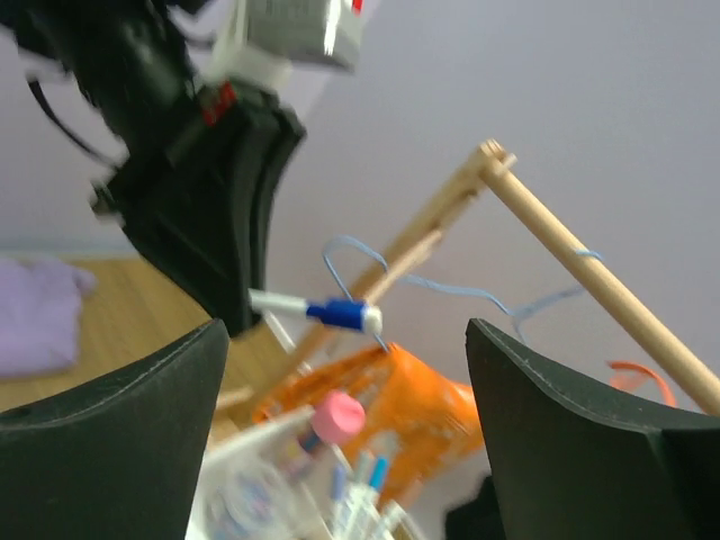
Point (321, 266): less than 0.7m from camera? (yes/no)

No

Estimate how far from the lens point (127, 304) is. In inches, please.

29.9in

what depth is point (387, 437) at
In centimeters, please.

53.9cm

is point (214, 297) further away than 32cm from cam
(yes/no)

No

